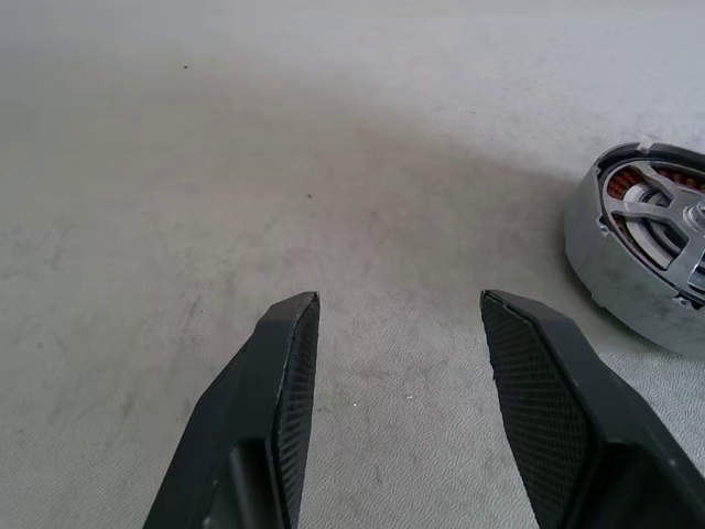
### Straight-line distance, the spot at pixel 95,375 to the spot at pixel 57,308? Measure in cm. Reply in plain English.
Approximately 3.2 cm.

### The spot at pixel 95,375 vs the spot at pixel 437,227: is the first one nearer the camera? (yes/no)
yes

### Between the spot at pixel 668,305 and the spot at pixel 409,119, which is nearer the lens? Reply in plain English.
The spot at pixel 668,305.

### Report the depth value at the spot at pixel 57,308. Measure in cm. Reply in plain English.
14.7 cm, roughly.

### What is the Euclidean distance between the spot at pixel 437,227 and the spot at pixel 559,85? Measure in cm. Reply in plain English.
roughly 15.0 cm

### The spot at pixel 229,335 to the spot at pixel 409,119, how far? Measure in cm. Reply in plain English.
Somewhere around 14.9 cm.

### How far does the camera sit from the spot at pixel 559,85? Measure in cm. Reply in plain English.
The depth is 26.3 cm.

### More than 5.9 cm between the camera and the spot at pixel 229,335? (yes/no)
yes

